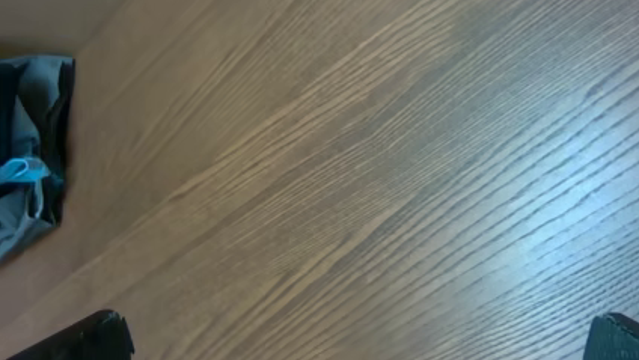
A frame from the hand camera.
Is the distance from the camera to the point at column 177, row 228 greater than the distance to the point at column 14, row 122? Return a boolean.
Answer:
False
Less than 31 cm from the camera: is that where the point at column 32, row 315 is? Return a boolean.
Answer:
False
The point at column 333, row 17 and the point at column 213, row 45: which of them is farther from the lens? Reply in plain English.
Answer:
The farther one is the point at column 213, row 45.
